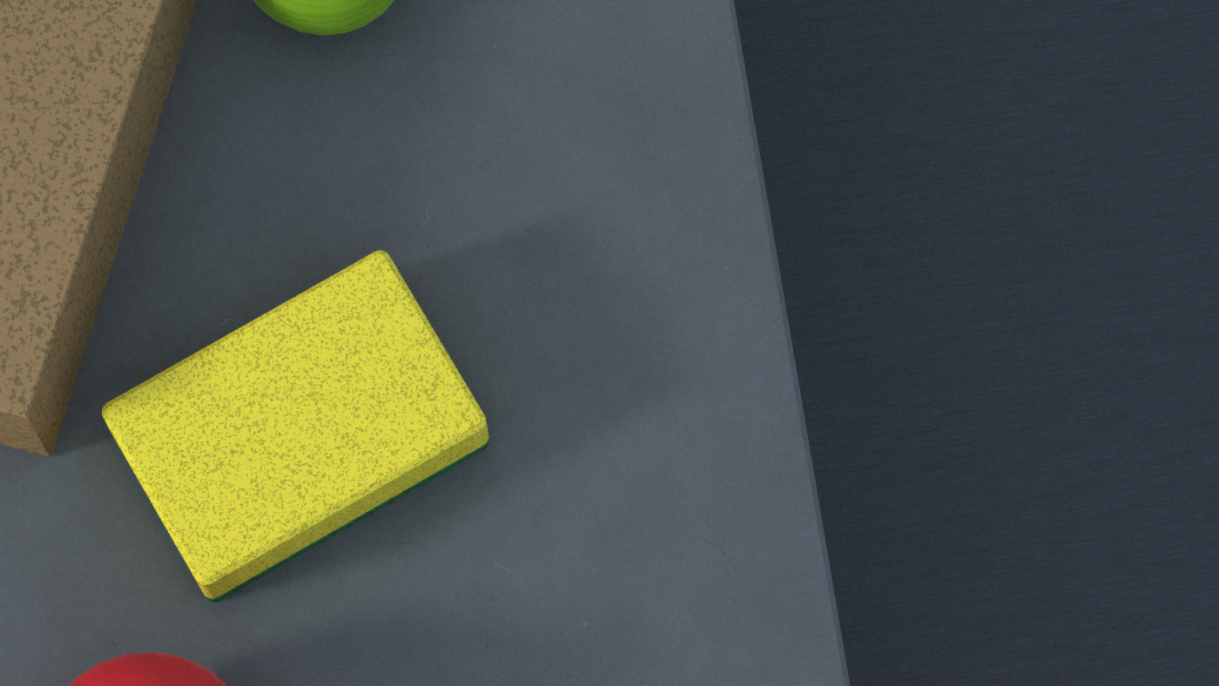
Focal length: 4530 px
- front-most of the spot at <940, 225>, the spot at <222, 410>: The spot at <222, 410>
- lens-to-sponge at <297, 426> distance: 5.1 ft
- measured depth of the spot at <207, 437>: 5.1 ft
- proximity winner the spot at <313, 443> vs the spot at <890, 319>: The spot at <313, 443>
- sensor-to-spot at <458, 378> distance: 5.1 ft
